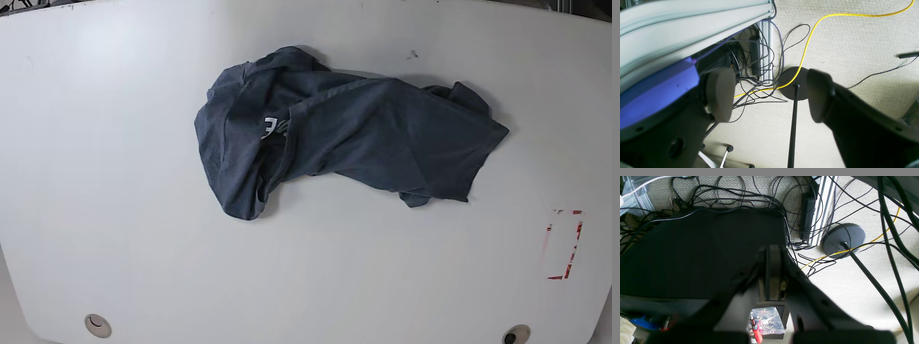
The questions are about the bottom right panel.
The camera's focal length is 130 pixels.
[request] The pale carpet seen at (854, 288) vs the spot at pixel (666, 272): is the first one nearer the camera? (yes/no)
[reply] no
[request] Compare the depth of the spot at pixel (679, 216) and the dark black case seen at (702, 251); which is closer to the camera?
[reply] the dark black case seen at (702, 251)
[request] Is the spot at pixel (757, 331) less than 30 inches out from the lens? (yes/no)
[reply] yes
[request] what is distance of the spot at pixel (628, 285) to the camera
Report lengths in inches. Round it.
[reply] 10 inches
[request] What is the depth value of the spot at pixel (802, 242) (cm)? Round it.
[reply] 69 centimetres
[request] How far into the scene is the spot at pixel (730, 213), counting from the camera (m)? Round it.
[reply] 0.56 metres
